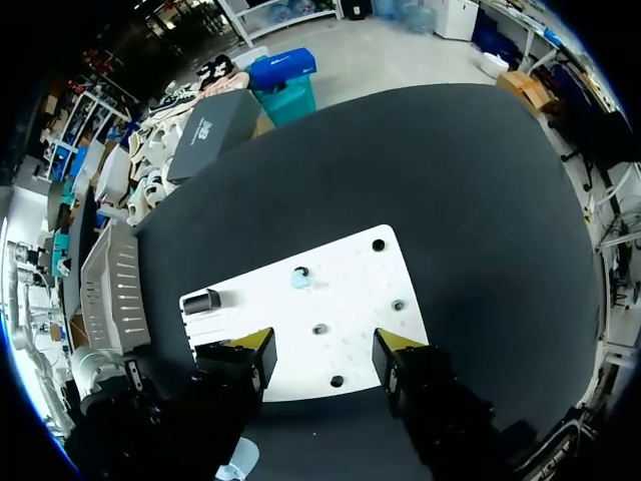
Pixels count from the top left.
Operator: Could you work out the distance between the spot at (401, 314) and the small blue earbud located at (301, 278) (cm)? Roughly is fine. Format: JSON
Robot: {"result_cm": 10}
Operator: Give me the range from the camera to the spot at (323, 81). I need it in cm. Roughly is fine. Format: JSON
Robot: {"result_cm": 118}
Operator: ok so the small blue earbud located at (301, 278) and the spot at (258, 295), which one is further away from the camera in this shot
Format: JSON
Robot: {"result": "spot at (258, 295)"}
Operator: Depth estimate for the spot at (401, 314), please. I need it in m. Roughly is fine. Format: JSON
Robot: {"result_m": 0.19}
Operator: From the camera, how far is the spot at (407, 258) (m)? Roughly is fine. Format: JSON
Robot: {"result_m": 0.20}
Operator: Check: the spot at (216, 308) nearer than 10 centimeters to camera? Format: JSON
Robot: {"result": false}
